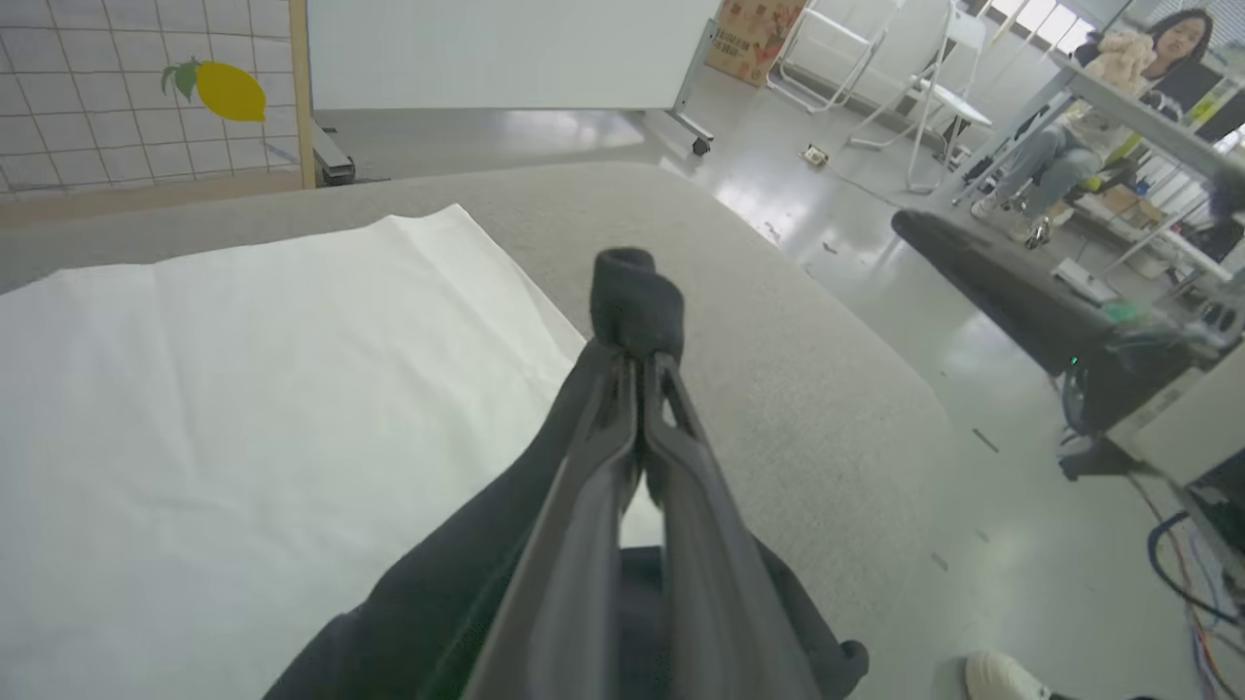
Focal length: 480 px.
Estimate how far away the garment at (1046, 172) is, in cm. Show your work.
Real size: about 33.2 cm
Endpoints: (1024, 143), (1064, 195)
Size in the image = sqrt((1064 - 1024)^2 + (195 - 143)^2) = 66 px
Distance from the camera = focal length * real size / size in the image = 480 * 33.2 / 66 = 241.5 cm
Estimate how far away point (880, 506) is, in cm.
33.3
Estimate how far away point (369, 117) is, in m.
0.951
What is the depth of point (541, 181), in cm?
46.8
